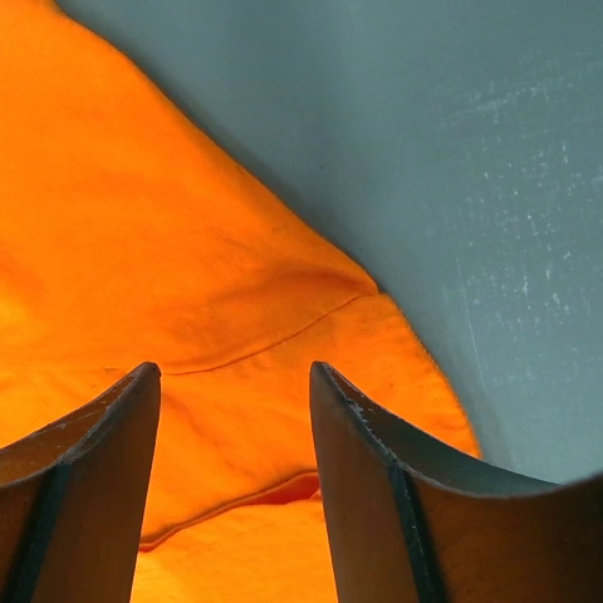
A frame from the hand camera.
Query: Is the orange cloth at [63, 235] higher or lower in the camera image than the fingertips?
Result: Higher.
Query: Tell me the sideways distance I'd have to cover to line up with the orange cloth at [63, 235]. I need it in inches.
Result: Left by 3 in.
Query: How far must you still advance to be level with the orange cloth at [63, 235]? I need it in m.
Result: Roughly 0.06 m.
